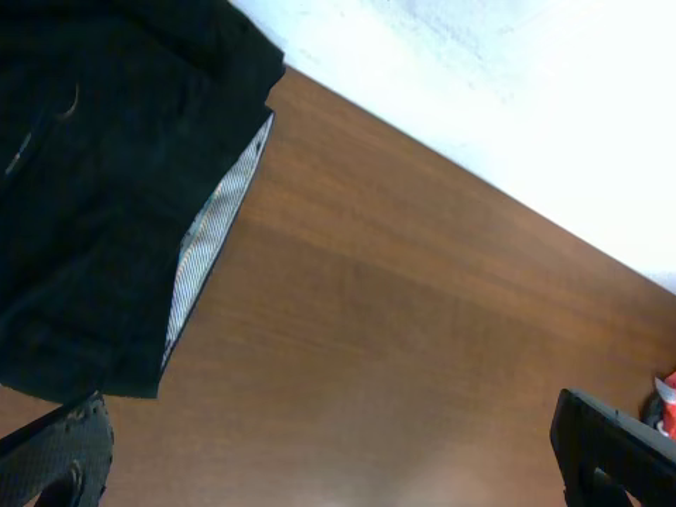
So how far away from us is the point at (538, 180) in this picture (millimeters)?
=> The camera is 529 millimetres from the point at (538, 180).
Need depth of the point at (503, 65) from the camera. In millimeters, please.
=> 354 millimetres from the camera.
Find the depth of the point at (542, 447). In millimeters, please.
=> Maybe 591 millimetres.
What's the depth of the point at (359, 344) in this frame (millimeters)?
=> I'd estimate 442 millimetres.
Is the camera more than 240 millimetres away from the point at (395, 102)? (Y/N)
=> Y
